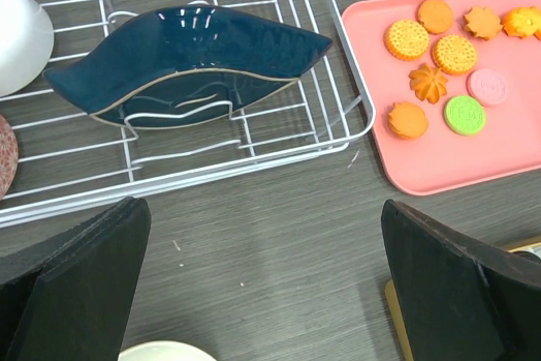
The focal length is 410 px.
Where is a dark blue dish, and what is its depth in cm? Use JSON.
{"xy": [172, 60], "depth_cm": 26.0}
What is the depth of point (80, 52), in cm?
39.2
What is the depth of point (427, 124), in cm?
40.4
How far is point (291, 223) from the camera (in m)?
0.376
